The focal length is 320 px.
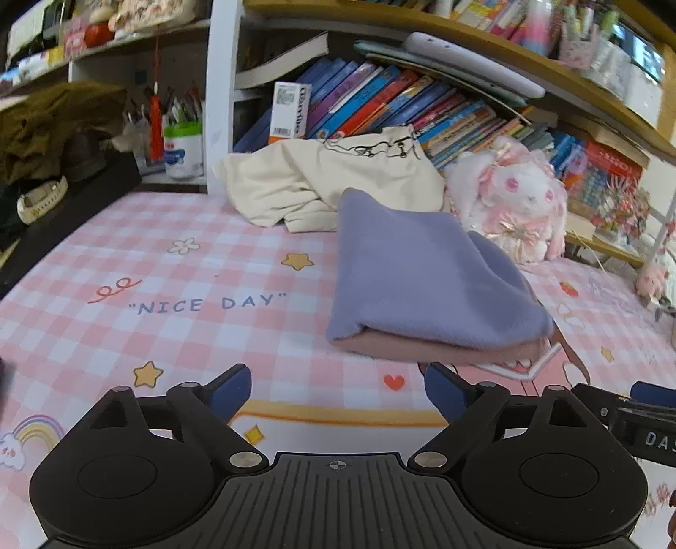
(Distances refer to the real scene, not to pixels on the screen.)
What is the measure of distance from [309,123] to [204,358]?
1.356ft

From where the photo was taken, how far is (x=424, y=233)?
0.340 meters

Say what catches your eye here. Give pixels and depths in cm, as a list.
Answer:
- dusty-pink underside (437,348): 23.9 cm
- crumpled cream garment (330,182): 41.6 cm
- pink checked table cover (169,296): 27.0 cm

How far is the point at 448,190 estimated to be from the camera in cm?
43.1

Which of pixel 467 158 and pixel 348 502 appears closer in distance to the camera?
pixel 348 502

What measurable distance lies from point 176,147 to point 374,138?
1.137ft

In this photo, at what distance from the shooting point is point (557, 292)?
0.374m

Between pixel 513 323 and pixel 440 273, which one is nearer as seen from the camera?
pixel 513 323

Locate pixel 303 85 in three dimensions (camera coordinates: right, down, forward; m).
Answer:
(-0.053, -0.300, 0.389)

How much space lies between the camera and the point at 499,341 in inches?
8.53

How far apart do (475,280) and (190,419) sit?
0.259 m

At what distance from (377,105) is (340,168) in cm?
14.3

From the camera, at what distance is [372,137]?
44.7 cm

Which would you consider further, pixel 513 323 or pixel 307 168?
pixel 307 168

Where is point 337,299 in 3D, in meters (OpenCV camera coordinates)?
(-0.001, 0.007, 0.238)

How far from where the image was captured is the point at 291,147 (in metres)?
0.408

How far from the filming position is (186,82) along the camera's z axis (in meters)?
0.532

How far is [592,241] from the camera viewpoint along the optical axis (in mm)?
479
